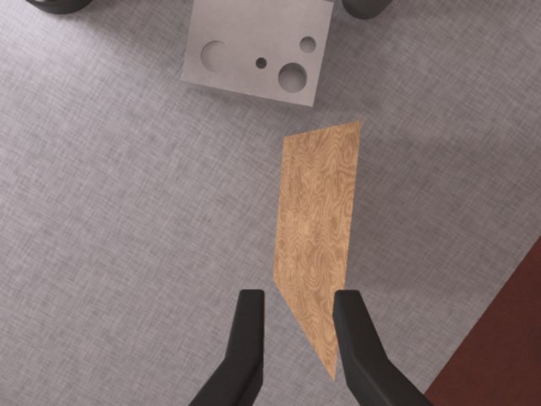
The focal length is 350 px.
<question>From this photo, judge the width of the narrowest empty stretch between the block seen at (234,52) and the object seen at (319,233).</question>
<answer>2.6cm</answer>
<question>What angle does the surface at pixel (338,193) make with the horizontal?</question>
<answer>78°</answer>
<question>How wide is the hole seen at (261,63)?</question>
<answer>1.0cm</answer>
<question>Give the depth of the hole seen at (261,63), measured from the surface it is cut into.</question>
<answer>1.6cm</answer>
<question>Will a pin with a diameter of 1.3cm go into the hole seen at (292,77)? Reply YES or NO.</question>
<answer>YES</answer>
